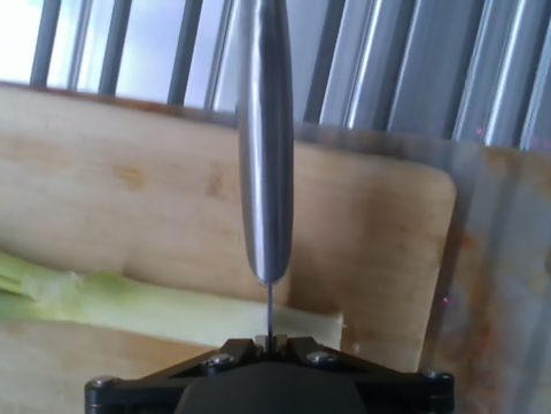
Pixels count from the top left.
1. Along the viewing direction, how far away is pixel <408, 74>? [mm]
about 300 millimeters
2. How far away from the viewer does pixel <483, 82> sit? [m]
about 0.300 meters
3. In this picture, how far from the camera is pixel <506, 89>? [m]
about 0.300 meters
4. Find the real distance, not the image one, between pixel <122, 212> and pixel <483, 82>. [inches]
about 8.6 inches
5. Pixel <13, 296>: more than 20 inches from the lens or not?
nope
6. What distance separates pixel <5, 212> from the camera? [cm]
about 29.2 centimeters
